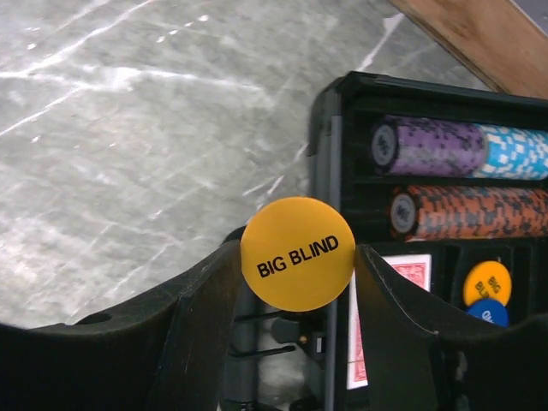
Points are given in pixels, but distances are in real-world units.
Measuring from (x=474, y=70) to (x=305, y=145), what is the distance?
15.7 centimetres

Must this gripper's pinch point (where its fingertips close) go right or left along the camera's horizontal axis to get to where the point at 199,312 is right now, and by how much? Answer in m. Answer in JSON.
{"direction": "left", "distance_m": 0.027}

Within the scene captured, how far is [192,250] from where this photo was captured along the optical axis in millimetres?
244

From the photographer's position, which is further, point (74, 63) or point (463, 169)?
point (463, 169)

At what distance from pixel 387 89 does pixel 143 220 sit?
16.9 cm

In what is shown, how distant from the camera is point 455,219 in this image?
0.780 feet

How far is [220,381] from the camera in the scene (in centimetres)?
11.5

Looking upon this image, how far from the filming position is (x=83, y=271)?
23.0 centimetres

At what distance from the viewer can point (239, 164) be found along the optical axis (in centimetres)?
24.7

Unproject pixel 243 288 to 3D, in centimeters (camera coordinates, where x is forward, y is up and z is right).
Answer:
(23.2, -5.1, -1.8)

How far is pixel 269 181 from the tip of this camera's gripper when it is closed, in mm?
110

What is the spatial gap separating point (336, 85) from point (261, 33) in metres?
0.072

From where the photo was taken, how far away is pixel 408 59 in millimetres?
272

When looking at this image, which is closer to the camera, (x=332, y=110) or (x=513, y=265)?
(x=332, y=110)

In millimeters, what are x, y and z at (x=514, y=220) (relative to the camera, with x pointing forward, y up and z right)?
(252, -11, 174)

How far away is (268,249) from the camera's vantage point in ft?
0.472

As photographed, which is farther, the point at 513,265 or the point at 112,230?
the point at 513,265

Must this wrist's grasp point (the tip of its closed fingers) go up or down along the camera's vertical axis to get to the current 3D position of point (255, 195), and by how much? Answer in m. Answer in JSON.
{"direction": "up", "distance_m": 0.025}

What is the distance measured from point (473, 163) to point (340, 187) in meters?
0.105

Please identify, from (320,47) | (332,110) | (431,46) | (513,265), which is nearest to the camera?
(332,110)

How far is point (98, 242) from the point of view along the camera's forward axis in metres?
0.231

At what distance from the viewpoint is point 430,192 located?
23.9 centimetres

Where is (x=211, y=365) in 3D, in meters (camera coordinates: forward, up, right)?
(0.104, -0.044, -0.017)

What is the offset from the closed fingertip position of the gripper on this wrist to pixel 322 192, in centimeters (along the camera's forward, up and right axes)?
(7.5, 2.6, 2.0)

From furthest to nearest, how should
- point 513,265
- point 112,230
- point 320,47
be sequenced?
point 513,265, point 320,47, point 112,230

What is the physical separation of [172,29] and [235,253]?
0.165 metres

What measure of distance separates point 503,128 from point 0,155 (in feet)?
1.036
